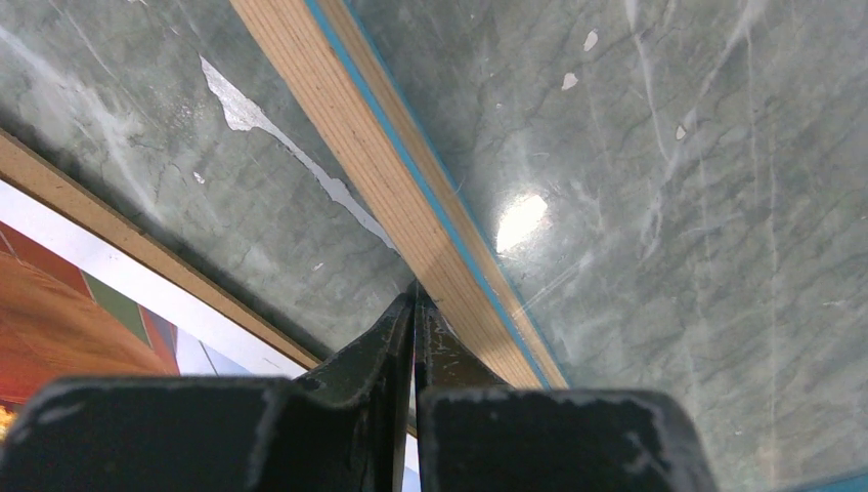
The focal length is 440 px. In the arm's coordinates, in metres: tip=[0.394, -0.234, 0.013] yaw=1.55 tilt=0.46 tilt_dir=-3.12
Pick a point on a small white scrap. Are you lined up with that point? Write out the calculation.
Small white scrap: pixel (570, 81)
Where the gripper would land: (415, 298)
Offset right in the image: about 0.043 m
Offset up in the image: about 0.070 m
Image right, in the arm's axes = (cos(yaw), sin(yaw)) = (cos(1.55), sin(1.55)) = (0.021, 1.000)
Image up, in the arm's axes = (-sin(yaw), cos(yaw)) = (-1.000, 0.021)
Move = offset right * image right + offset up * image up = 0.043 * (0.021, 1.000) + 0.070 * (-1.000, 0.021) = (-0.069, 0.044) m
New position = tip + move = (0.394, -0.234) + (-0.069, 0.044) = (0.325, -0.190) m
Length of the move = sqrt((-0.069)^2 + 0.044^2) = 0.082 m
Lined up (within 0.02 m)? 0.082 >= 0.02, so no
